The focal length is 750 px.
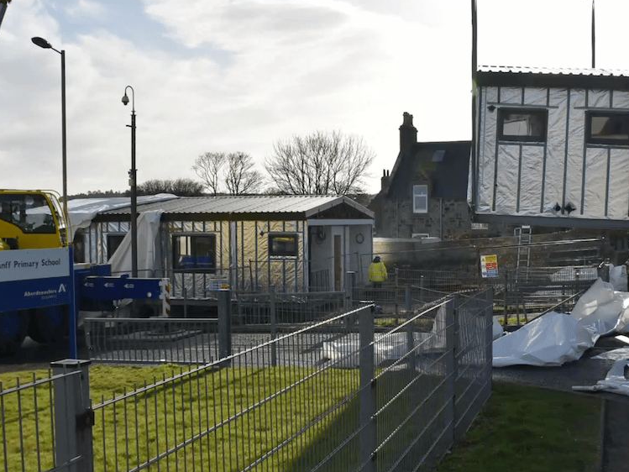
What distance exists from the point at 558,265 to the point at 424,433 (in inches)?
824

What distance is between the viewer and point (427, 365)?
263 inches

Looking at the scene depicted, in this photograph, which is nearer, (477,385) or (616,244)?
(477,385)

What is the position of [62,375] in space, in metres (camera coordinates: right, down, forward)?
(-0.89, 0.50, 2.66)

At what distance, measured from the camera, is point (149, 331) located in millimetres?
13268

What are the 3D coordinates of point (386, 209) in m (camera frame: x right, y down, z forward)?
(5.36, -1.96, 55.83)

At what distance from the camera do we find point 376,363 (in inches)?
209

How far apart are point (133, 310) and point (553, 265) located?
14.8 m

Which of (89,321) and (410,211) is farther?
(410,211)

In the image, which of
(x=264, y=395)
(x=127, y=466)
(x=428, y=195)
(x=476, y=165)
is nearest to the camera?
(x=127, y=466)

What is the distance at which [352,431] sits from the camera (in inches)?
186

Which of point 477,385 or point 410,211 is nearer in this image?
point 477,385

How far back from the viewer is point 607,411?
9653mm

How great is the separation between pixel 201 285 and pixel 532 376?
14.8 meters

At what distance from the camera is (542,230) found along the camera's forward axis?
1726 inches

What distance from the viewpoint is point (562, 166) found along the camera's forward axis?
15314 mm

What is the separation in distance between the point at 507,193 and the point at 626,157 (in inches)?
93.1

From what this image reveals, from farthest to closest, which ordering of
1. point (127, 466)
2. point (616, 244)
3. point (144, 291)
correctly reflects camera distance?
1. point (616, 244)
2. point (144, 291)
3. point (127, 466)

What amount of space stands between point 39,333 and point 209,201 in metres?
12.2

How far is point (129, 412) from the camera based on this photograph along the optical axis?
7761 mm

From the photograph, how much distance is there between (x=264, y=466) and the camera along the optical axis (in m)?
3.86

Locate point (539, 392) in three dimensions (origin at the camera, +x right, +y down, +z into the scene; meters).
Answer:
(3.21, 2.23, 10.76)

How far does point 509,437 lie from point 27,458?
5.08 meters
